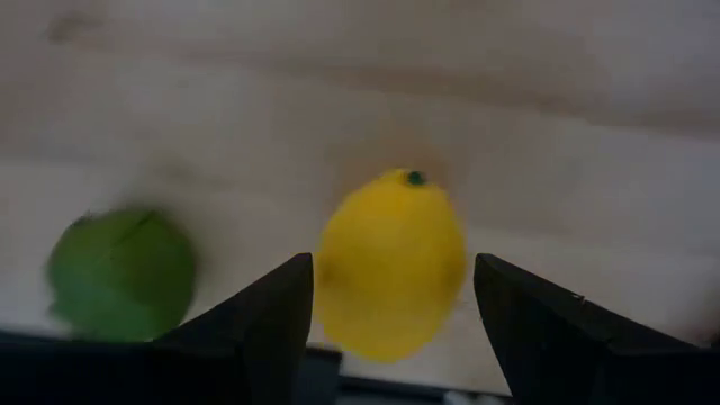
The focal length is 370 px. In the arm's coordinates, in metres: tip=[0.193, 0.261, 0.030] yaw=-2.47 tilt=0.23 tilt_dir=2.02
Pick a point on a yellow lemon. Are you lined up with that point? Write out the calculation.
Yellow lemon: at (390, 264)
Spot straight below the gripper: (399, 267)
Gap right in the image ≈ -0.003 m
Gap up in the image ≈ 0.004 m
Image right, in the arm's axes = (cos(yaw), sin(yaw)) = (cos(-2.47), sin(-2.47)) = (-0.783, -0.622)
Image up, in the arm's axes = (-sin(yaw), cos(yaw)) = (0.622, -0.783)
Move = gap right × image right + gap up × image up = -0.003 × (-0.783, -0.622) + 0.004 × (0.622, -0.783) = (0.005, -0.001) m
Goal = tip + move = (0.193, 0.261) + (0.005, -0.001) = (0.198, 0.260) m
Distance to move = √(0.005² + (-0.001)²) = 0.005 m
Lined up (within 0.02 m)? 0.005 < 0.02, so yes
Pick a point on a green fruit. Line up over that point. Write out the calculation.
Green fruit: at (122, 273)
Spot straight below the gripper: (399, 267)
Gap right in the image ≈ -0.093 m
Gap up in the image ≈ -0.013 m
Image right, in the arm's axes = (cos(yaw), sin(yaw)) = (cos(-2.47), sin(-2.47)) = (-0.783, -0.622)
Image up, in the arm's axes = (-sin(yaw), cos(yaw)) = (0.622, -0.783)
Move = gap right × image right + gap up × image up = -0.093 × (-0.783, -0.622) + (-0.013) × (0.622, -0.783) = (0.065, 0.068) m
Goal = tip + move = (0.193, 0.261) + (0.065, 0.068) = (0.258, 0.329) m
Distance to move = √(0.065² + 0.068²) = 0.094 m
Lined up to begin with (within 0.02 m)? 0.094 ≥ 0.02, so no
